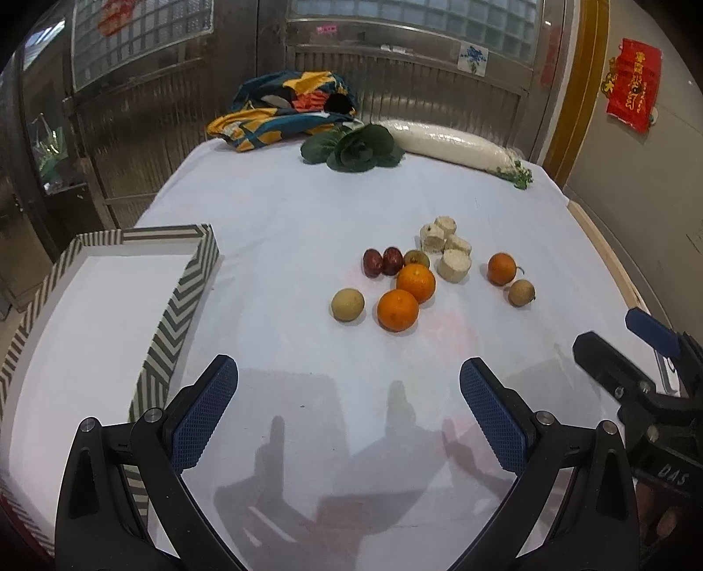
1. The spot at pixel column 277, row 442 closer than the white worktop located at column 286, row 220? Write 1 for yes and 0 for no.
1
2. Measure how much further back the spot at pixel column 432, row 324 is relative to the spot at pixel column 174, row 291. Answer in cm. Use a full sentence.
The extra depth of the spot at pixel column 432, row 324 over the spot at pixel column 174, row 291 is 4.7 cm.
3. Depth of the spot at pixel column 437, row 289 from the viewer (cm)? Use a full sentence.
The depth of the spot at pixel column 437, row 289 is 24.3 cm.
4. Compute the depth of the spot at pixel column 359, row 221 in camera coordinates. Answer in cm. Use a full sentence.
The spot at pixel column 359, row 221 appears at a camera distance of 30.4 cm.
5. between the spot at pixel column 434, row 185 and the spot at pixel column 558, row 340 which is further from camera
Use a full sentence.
Of the two, the spot at pixel column 434, row 185 and the spot at pixel column 558, row 340, the farther is the spot at pixel column 434, row 185.
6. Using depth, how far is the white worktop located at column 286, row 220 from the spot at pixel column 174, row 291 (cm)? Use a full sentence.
The spot at pixel column 174, row 291 lies at a distance from the white worktop located at column 286, row 220 of about 16.1 cm.
